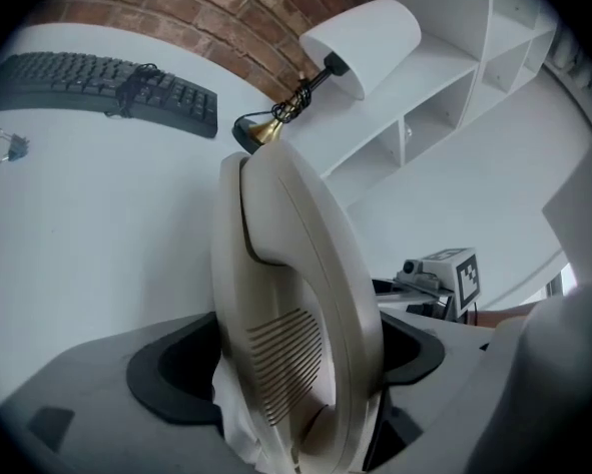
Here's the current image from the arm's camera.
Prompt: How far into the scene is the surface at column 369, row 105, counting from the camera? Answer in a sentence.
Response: The surface at column 369, row 105 sits 9.1 in from the camera.

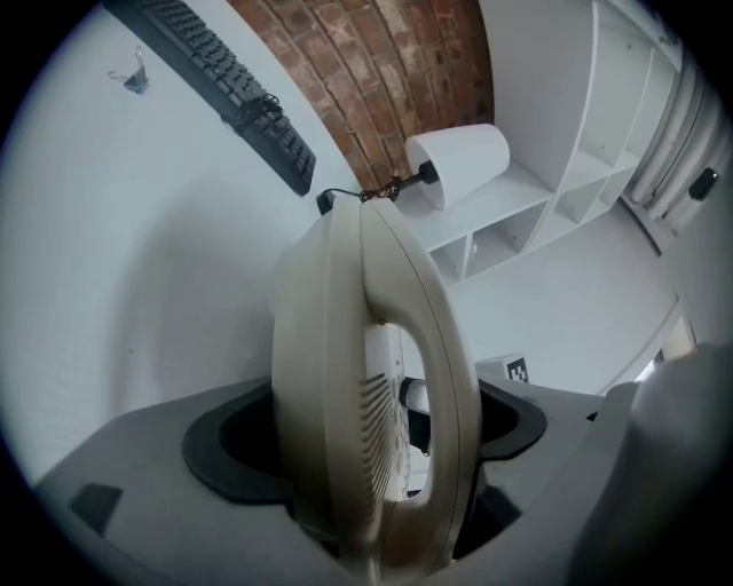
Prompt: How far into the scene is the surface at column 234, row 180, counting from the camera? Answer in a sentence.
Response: The surface at column 234, row 180 sits 5.0 in from the camera.

